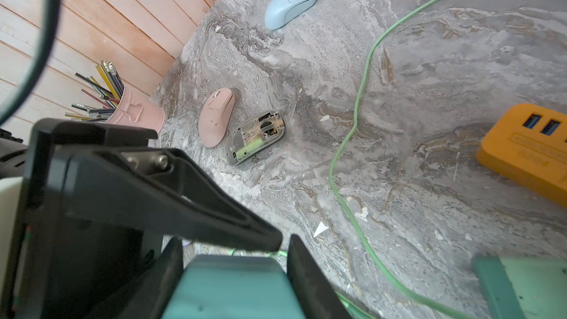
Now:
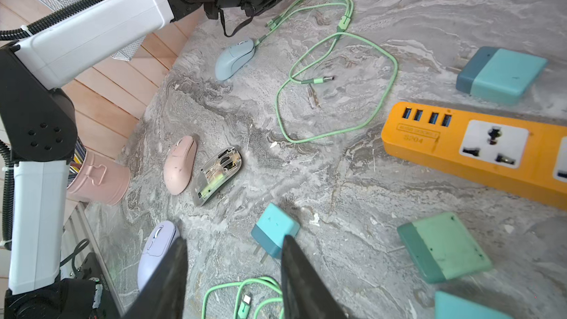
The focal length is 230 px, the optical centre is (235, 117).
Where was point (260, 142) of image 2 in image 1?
[309, 112]
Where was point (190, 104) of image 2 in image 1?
[231, 51]
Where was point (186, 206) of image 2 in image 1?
[218, 161]
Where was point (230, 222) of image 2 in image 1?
[263, 189]
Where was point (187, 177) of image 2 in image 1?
[222, 132]
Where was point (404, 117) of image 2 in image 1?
[526, 125]
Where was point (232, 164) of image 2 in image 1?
[274, 131]
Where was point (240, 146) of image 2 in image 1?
[285, 112]
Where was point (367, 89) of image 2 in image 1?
[468, 73]
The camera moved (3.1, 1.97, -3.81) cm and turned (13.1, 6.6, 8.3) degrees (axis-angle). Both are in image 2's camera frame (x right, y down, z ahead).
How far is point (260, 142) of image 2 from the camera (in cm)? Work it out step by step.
In image 1: (309, 112)
Lens distortion: small
With the camera's turn undone = (309, 112) rotated by (-13.1, -6.6, -8.3) degrees = (284, 156)
Disparity in x = 284 − 260 = 24 px
Pixels from centre = 284 − 235 = 49 px
Depth = (focal length × move right − pixels from centre × move ahead) ÷ disparity = (230 × 3.1 − 49 × (-3.81)) ÷ 24 = (713 − (-186.69)) ÷ 24 = 899.69 ÷ 24 = 37.5 cm
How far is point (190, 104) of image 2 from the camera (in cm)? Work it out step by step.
In image 1: (231, 51)
Lens distortion: small
With the camera's turn undone = (231, 51) rotated by (-13.1, -6.6, -8.3) degrees = (199, 108)
Disparity in x = 199 − 190 = 9 px, too small to triangulate
Depth ≈ 57.4 cm
